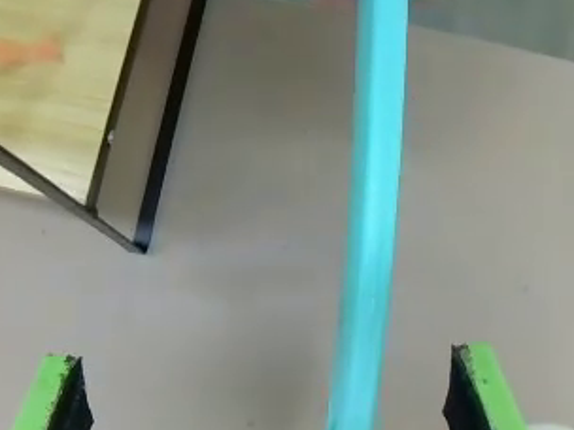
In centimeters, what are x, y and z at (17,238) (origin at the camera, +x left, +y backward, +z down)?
(19.5, -47.4, 1.9)

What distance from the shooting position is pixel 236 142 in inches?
18.85

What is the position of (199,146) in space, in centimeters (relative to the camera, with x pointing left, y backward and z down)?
(6.1, -47.9, -4.8)

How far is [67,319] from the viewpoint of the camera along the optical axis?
18.20 inches

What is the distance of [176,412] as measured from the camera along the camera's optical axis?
449 mm

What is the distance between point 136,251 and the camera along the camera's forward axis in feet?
1.506

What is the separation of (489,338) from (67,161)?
296 mm

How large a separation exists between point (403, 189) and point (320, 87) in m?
0.093

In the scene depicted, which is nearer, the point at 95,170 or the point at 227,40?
the point at 95,170

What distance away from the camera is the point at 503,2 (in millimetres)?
1304

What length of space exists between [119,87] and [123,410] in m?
0.236

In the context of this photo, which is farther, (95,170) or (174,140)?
(174,140)

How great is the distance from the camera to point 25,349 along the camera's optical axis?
0.460 meters

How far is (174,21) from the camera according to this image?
49.7cm

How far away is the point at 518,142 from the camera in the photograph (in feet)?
1.536

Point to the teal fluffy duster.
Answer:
(365, 240)

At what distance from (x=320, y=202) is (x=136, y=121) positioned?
0.472 ft
